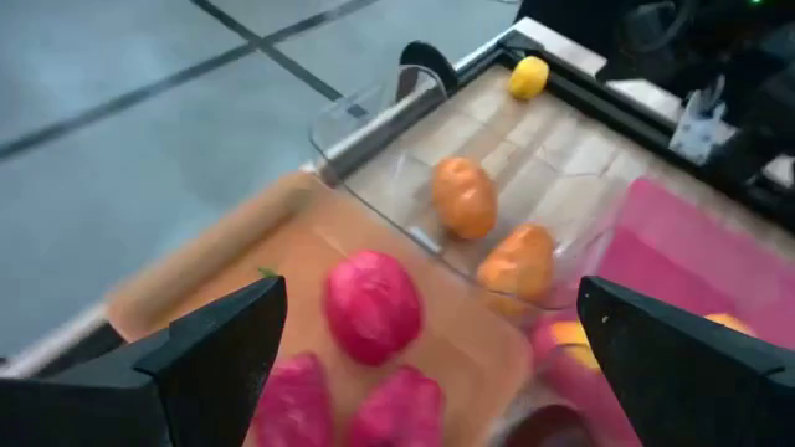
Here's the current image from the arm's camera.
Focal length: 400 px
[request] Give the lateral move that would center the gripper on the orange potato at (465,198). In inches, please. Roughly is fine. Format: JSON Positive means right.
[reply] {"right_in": 2}
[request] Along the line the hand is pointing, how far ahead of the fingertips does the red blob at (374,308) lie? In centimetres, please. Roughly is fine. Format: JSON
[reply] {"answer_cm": 16}
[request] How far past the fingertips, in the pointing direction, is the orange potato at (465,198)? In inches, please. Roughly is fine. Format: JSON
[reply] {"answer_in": 11}
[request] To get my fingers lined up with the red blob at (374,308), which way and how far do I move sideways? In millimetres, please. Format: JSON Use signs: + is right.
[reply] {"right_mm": -29}
